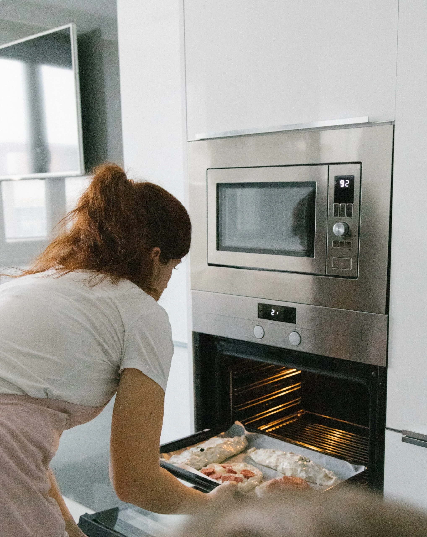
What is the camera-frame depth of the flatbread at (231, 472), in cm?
153.6
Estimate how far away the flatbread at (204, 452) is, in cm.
162.0
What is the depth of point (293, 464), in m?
1.551
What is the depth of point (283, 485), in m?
1.414
